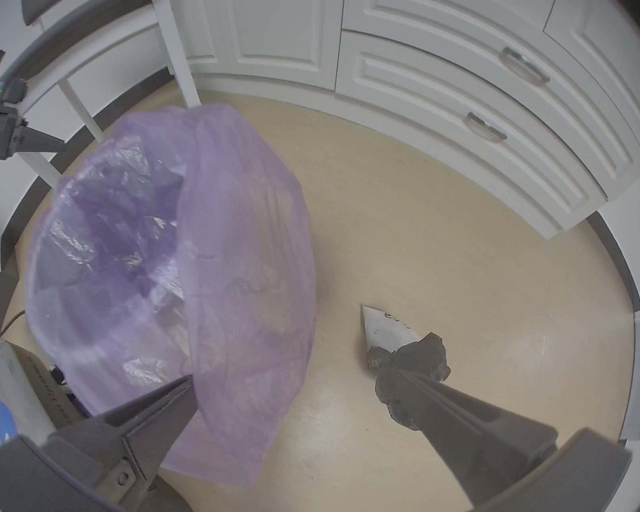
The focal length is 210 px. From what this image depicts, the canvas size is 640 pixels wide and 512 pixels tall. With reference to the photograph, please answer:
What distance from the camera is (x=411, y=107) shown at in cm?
45.0

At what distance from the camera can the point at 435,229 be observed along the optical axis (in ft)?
1.413

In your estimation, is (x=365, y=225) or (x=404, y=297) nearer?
(x=404, y=297)

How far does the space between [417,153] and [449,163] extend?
99 mm

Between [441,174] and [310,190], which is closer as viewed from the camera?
[310,190]

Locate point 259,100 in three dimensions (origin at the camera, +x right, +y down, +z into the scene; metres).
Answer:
(-0.198, -0.557, 0.618)

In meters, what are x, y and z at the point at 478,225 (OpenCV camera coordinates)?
(0.401, -0.081, 0.453)

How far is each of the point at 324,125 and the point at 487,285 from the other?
594mm

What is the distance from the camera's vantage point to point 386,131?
553 millimetres

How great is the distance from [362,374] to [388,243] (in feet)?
0.812

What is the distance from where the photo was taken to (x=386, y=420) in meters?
0.268

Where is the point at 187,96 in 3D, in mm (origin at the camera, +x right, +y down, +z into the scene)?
(-238, -307, 284)

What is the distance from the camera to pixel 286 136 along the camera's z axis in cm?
52.6

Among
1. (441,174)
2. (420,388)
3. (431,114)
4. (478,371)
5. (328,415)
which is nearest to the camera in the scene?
(420,388)

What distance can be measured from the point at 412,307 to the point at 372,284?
0.086 meters

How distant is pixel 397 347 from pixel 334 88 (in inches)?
25.43

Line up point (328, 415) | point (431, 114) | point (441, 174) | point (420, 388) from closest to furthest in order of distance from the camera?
1. point (420, 388)
2. point (328, 415)
3. point (431, 114)
4. point (441, 174)

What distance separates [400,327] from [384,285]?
9.9 centimetres

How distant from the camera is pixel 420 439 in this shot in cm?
25.4

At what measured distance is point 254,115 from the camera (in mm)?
572

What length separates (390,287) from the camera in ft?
1.197

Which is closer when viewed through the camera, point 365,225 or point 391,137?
point 365,225

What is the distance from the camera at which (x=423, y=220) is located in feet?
1.436
